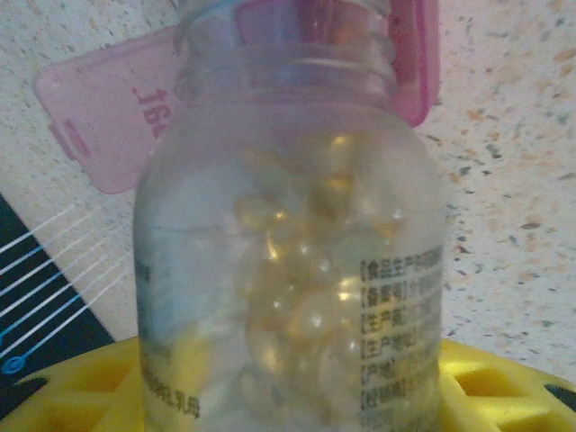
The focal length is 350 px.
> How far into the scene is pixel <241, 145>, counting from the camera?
Approximately 0.050 m.
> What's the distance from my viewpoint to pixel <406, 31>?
Approximately 0.076 m.
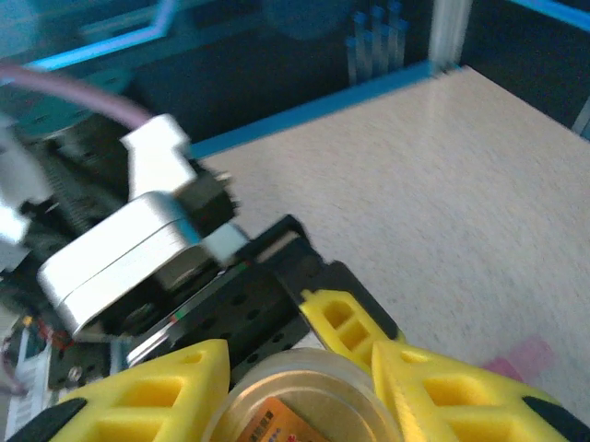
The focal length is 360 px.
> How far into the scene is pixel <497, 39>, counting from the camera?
Approximately 0.650 m.
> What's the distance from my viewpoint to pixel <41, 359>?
Approximately 0.456 m.
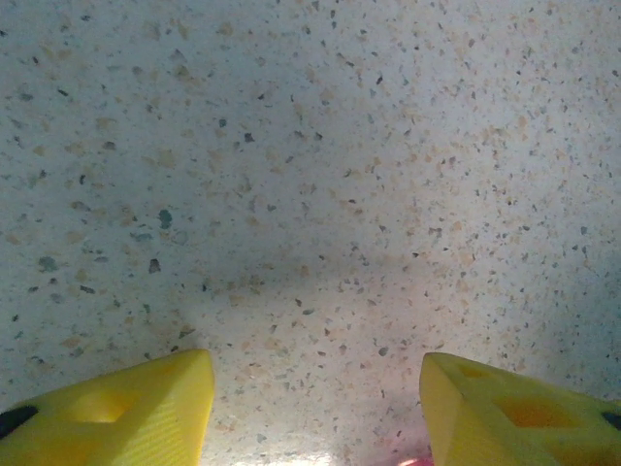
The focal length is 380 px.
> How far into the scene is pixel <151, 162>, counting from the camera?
Approximately 0.091 m.
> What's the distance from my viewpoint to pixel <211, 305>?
Approximately 0.100 m.
